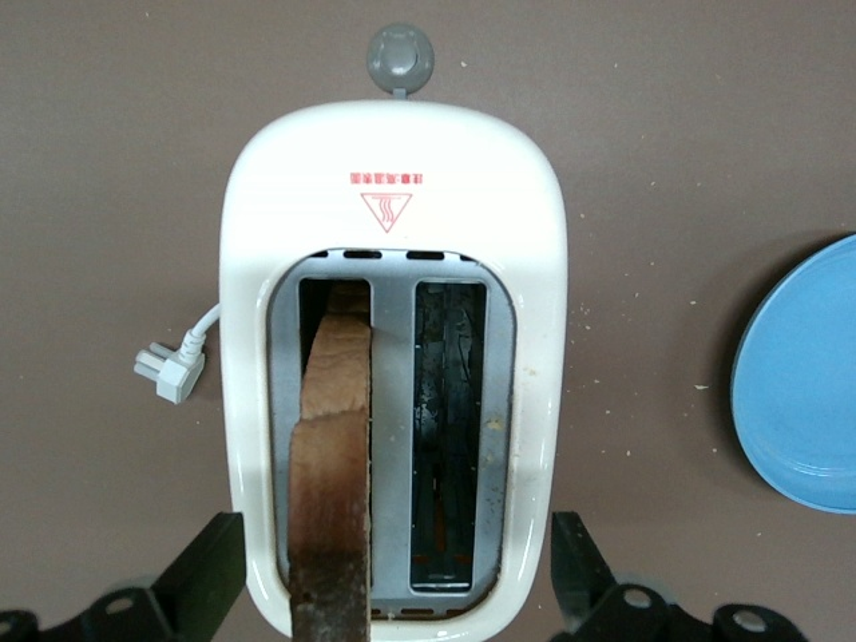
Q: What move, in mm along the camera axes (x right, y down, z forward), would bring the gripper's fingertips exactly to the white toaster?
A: [-2, -112, 6]
